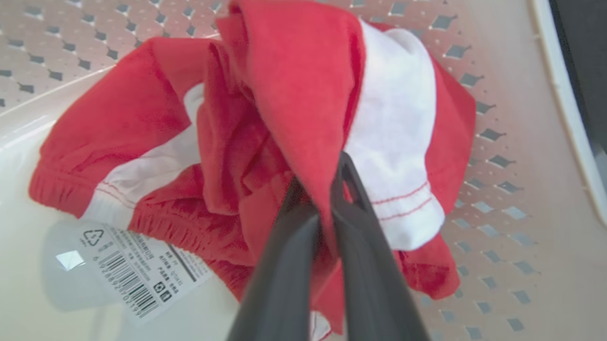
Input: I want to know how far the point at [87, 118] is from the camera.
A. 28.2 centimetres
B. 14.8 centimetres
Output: B
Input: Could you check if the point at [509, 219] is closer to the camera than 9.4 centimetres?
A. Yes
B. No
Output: B
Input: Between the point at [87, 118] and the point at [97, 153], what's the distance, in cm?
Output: 1.7 centimetres.
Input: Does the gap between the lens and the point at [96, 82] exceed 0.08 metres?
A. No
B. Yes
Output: B
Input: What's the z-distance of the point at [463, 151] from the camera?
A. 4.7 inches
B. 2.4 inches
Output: A
